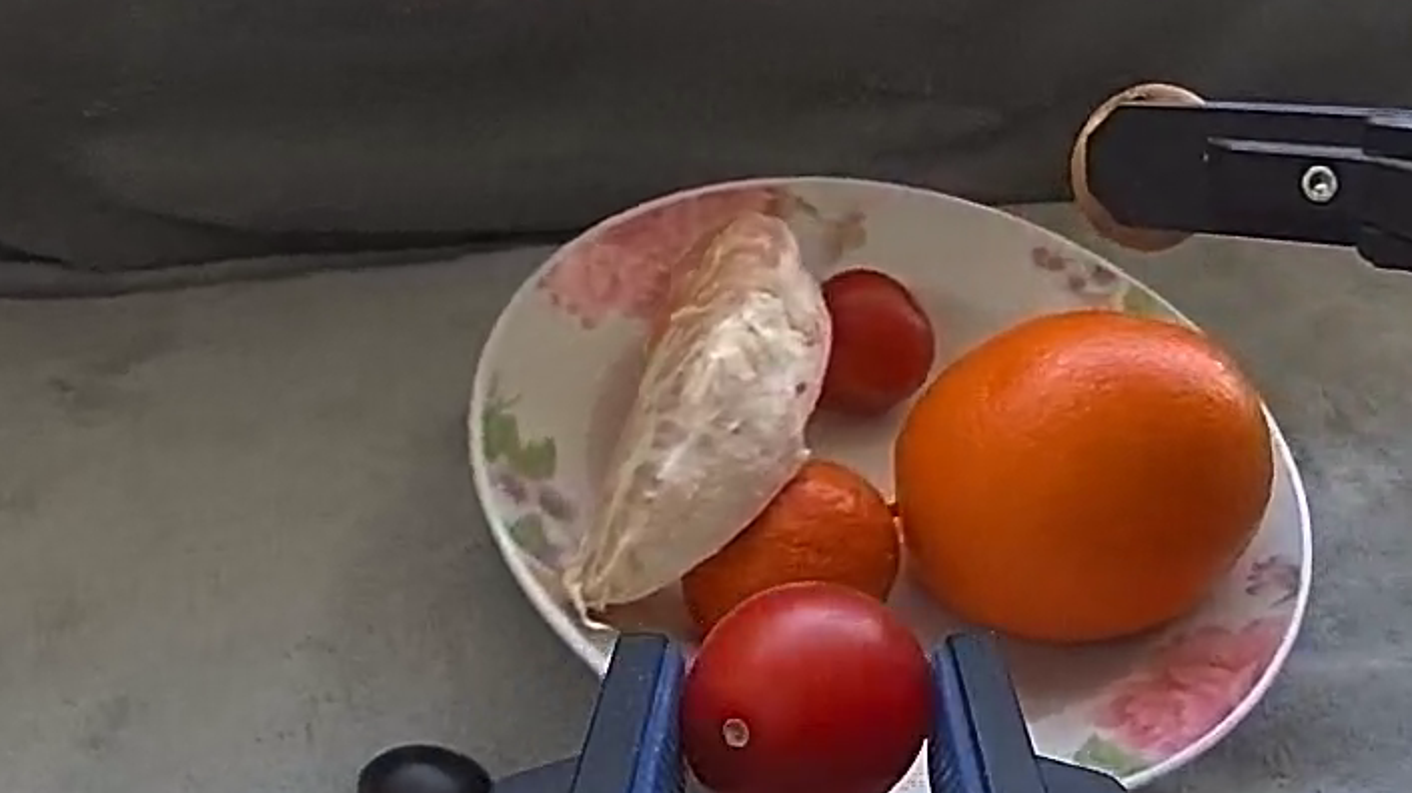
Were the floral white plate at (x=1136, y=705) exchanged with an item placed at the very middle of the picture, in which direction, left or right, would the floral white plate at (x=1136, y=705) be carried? Left.
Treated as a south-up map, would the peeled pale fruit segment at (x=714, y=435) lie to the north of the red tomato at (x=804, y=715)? No.
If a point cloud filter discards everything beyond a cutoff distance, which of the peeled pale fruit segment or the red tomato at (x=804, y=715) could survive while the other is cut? The red tomato.
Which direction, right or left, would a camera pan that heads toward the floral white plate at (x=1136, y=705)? Right.
